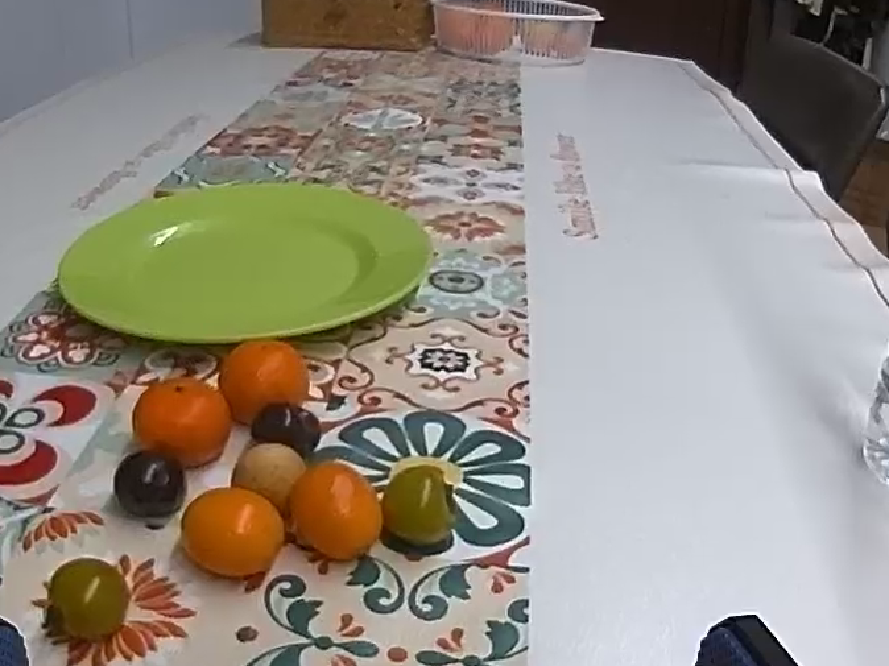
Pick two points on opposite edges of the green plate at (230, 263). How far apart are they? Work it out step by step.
True span: about 21.6 cm
Edges: (59, 281), (428, 243)
Span in the image = sqrt((428 - 59)^2 + (281 - 243)^2) = 371 px
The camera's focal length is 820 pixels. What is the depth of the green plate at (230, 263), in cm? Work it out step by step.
Distance from the camera = focal length * true span / span in the image = 820 * 21.6 / 371 = 47.7 cm
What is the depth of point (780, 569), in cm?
27.9
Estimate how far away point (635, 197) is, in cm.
61.6
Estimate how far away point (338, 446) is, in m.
0.343
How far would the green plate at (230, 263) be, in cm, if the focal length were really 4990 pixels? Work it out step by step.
Distance from the camera = focal length * true span / span in the image = 4990 * 21.6 / 371 = 290.5 cm
